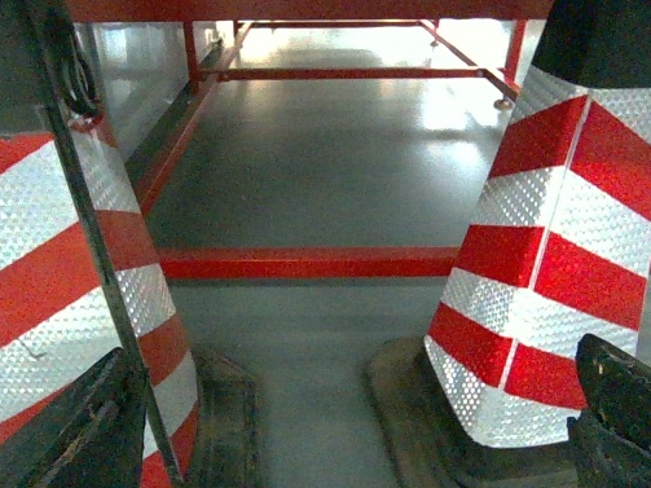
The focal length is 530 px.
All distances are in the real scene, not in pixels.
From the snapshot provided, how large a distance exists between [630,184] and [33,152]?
0.530 m

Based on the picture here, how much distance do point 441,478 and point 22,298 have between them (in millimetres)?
527

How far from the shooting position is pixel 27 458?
6.8 centimetres

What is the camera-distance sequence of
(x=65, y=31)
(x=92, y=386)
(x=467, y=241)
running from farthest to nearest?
(x=467, y=241) > (x=65, y=31) > (x=92, y=386)

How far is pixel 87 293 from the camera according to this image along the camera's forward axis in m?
0.442

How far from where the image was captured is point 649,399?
0.082 meters

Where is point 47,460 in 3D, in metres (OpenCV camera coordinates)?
(-0.038, 0.029, 0.070)

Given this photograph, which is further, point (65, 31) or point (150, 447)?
point (150, 447)

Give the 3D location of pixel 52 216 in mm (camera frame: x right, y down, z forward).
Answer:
(-219, -22, 412)

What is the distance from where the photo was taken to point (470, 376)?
63.4 cm

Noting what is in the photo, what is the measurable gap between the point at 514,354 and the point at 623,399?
520mm

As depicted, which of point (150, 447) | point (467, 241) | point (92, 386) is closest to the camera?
point (92, 386)

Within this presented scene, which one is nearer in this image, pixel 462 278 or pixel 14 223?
pixel 14 223

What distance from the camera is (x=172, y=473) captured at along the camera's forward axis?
551mm

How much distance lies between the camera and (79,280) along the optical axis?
437 millimetres

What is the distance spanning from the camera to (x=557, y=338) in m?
0.573

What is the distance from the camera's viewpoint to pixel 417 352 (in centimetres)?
84.7

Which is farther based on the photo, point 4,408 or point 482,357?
point 482,357

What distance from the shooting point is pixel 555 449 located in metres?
0.652

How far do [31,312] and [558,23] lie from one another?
1.787 feet

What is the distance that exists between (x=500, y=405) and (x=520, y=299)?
0.444ft

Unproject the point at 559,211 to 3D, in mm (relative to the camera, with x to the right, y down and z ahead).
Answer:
(225, -31, 510)
